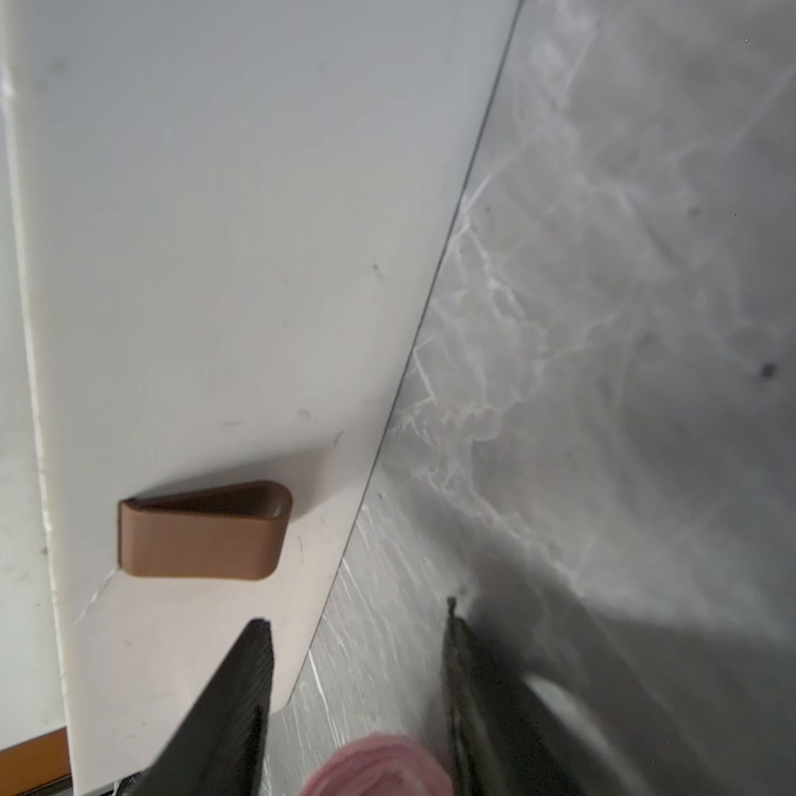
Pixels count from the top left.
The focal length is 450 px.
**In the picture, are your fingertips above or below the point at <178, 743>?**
Above.

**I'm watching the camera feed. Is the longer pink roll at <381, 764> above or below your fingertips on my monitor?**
Below.

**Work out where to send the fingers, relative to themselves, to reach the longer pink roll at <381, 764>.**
0.6 cm right, 2.8 cm down and 0.8 cm back.

